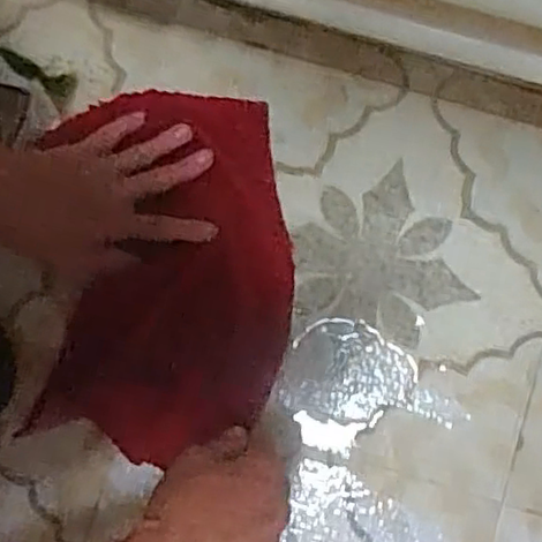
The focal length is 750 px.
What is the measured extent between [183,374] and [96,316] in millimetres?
81

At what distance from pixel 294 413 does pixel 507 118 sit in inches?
11.55

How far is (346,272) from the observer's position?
0.600 metres

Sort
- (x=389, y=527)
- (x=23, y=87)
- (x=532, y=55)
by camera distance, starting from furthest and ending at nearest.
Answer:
(x=23, y=87) > (x=389, y=527) > (x=532, y=55)

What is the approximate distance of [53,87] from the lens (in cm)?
63.6

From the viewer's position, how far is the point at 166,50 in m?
0.630

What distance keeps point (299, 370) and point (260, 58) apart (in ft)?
0.846

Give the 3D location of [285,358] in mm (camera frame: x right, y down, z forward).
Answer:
(12, 69, 596)

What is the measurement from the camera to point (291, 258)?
602 mm

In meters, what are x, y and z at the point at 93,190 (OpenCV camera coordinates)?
(-0.132, -0.060, 0.578)

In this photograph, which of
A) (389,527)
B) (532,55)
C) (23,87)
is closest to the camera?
(532,55)

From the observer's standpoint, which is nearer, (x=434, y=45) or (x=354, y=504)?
(x=434, y=45)

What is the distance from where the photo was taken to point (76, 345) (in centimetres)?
59.2

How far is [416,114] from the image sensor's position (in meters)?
0.612

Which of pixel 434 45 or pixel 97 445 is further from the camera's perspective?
pixel 97 445

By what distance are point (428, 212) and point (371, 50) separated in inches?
5.63

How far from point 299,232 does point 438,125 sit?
0.473 ft

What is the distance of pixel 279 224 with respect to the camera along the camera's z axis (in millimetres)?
608

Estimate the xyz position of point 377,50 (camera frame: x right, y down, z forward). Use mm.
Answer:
(88, -182, 619)

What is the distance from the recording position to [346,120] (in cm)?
61.4

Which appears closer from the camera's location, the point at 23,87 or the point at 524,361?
the point at 524,361

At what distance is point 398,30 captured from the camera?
0.477m

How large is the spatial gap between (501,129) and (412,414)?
0.241m
